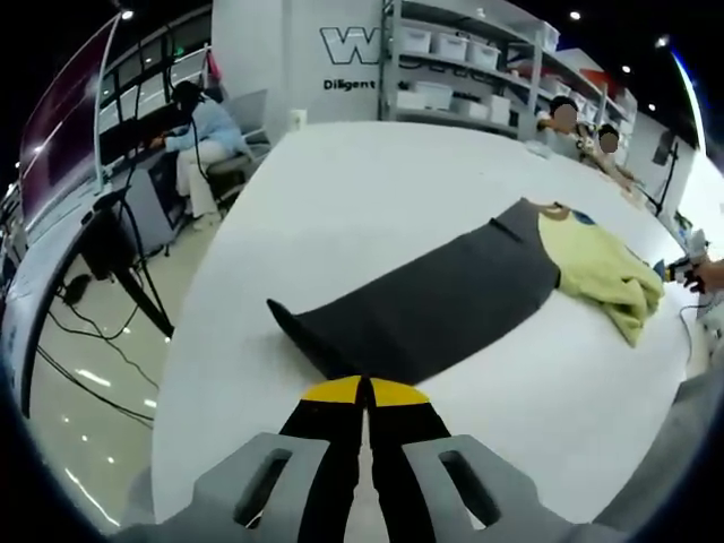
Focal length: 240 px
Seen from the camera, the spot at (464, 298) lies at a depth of 21.7 cm.
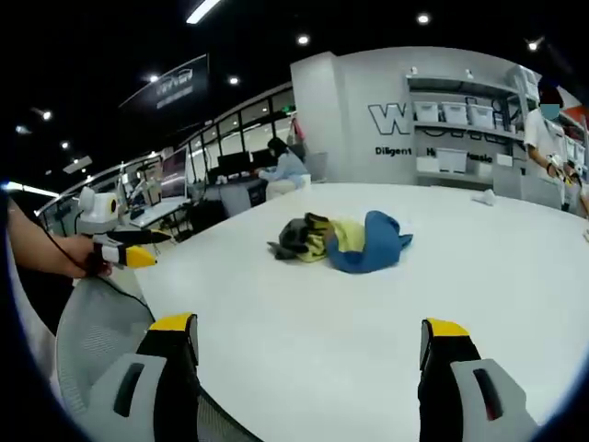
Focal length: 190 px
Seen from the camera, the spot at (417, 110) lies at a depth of 152.7 cm.
